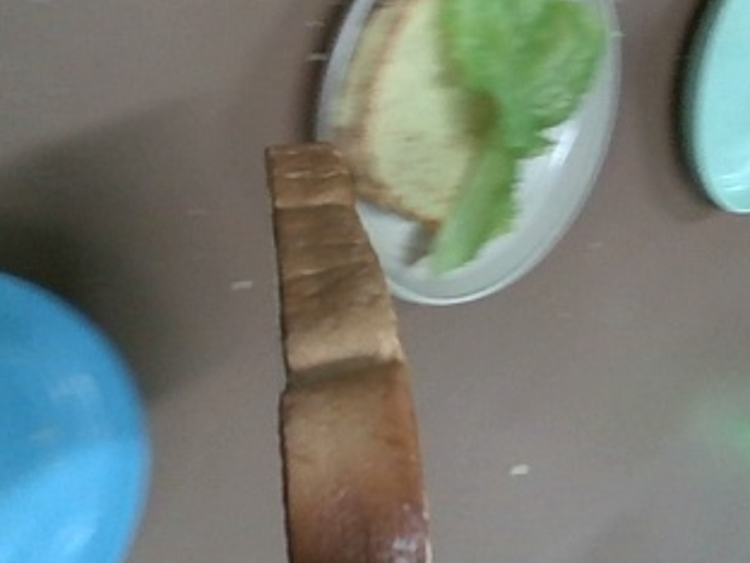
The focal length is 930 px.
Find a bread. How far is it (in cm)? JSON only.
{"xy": [356, 511], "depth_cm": 12.4}
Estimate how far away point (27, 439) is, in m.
0.362
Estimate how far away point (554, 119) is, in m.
0.485
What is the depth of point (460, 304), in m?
0.532
